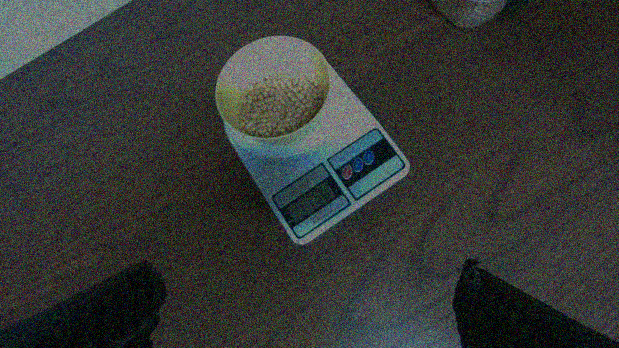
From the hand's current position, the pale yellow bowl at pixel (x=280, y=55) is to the left.
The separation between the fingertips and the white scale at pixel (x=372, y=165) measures 25.9 centimeters.
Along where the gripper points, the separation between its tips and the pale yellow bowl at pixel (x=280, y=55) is 29.5 centimeters.
